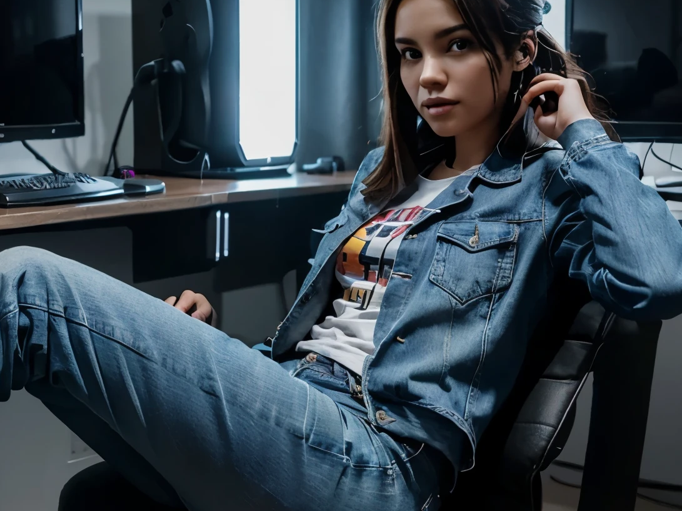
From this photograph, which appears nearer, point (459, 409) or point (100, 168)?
point (459, 409)

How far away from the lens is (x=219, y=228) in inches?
79.6

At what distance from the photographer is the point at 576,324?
3.70ft

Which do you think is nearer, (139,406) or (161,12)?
(139,406)

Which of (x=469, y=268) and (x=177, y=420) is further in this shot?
(x=469, y=268)

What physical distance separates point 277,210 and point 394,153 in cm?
96

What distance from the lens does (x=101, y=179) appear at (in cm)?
186

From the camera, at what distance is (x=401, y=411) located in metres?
1.17

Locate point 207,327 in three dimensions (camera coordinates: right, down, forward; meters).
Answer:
(-0.14, 0.08, 1.10)

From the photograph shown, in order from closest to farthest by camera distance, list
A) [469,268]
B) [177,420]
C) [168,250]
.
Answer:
[177,420] < [469,268] < [168,250]

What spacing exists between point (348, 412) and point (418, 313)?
142mm

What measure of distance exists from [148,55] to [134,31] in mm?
72

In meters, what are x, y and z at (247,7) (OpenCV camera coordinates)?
(-0.20, -0.53, 2.16)

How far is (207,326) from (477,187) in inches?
15.7

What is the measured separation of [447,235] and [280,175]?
1102 mm

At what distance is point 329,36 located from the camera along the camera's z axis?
2.51 m

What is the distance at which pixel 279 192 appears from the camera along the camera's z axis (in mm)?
2012

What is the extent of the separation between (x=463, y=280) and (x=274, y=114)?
45.9 inches

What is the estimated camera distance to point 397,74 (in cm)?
140

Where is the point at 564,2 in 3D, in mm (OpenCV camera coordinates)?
(520, -589, 2399)

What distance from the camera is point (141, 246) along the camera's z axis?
219 centimetres

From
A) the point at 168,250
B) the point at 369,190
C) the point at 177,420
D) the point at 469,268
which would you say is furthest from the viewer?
the point at 168,250

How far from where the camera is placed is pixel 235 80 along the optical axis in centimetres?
217
